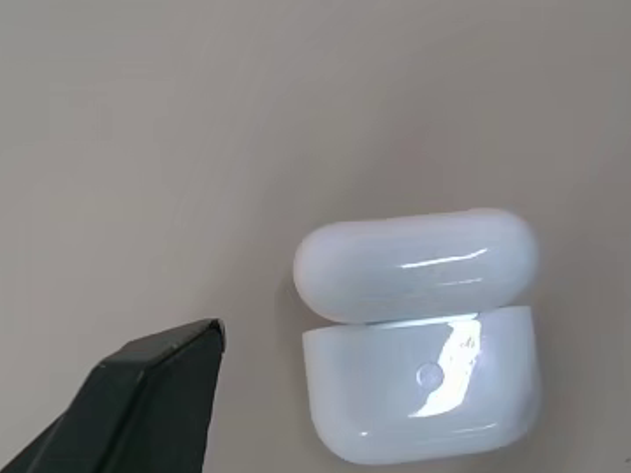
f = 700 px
Q: Give me the range from the camera to the white case at (420, 338). Round it. Tell me briefly.
A: That's 13 centimeters.
Q: Is point (503, 366) set back farther from the camera than point (109, 410)?
A: Yes
Q: How far off is the white case at (420, 338) from point (478, 155)? Round it. Tell me briefly.
A: Somewhere around 4 centimeters.
